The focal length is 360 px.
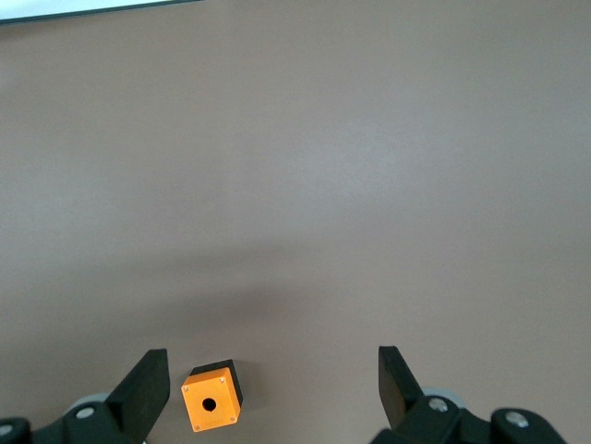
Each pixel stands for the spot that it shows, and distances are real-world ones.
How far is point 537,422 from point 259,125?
55.0 centimetres

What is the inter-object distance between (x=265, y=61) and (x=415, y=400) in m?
0.570

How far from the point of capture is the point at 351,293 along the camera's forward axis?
1.975ft

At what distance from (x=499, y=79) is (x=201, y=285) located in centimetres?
59.5

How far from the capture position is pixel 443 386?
610 mm

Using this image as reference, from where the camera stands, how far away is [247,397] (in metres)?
0.619

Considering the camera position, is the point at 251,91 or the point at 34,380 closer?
the point at 251,91

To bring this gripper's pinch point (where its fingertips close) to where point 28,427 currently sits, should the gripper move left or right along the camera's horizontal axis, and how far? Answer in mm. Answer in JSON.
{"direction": "left", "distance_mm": 65}

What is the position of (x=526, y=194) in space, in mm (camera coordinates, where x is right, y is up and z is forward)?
(378, 47, 585)

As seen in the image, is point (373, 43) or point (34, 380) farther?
point (34, 380)

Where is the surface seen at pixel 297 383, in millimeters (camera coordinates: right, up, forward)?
(0, -276, 615)

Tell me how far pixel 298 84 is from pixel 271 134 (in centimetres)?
9.1

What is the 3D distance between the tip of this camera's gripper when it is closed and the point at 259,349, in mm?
478

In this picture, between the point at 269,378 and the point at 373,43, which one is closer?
the point at 373,43

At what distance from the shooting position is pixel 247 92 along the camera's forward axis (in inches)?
22.88

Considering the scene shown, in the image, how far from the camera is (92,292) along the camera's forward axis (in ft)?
1.996

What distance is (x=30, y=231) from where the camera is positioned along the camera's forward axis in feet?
1.976

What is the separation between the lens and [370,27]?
570 mm

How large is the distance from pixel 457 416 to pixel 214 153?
0.549 metres

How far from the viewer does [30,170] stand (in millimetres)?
595

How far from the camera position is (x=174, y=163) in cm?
59.1

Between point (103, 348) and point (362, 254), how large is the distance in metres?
0.474

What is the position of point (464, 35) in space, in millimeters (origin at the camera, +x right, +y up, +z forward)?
(267, 301, 569)

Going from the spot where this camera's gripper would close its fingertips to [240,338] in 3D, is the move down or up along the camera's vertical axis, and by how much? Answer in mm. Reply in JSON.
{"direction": "down", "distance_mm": 136}

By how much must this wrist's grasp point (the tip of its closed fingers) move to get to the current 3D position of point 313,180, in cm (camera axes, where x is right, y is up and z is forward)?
(3.7, 13.0, 42.6)
